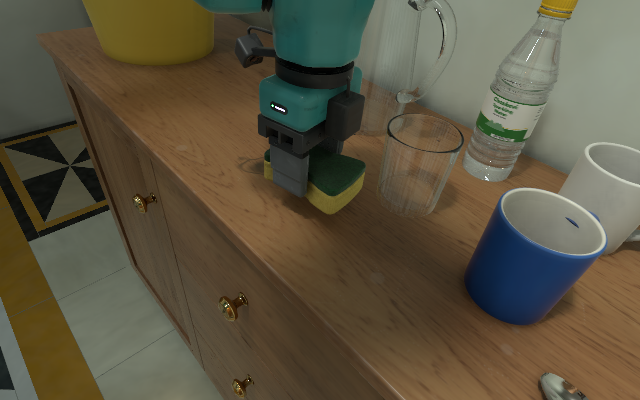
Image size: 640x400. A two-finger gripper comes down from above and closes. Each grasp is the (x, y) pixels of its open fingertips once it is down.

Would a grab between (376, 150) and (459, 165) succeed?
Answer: Yes

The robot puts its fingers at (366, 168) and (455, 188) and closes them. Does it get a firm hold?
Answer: No

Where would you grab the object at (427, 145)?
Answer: [[378, 145], [460, 166]]

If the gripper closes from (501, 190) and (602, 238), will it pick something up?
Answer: No

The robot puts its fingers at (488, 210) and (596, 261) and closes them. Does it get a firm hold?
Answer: Yes

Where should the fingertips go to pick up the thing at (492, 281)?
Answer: [[483, 217], [592, 276]]

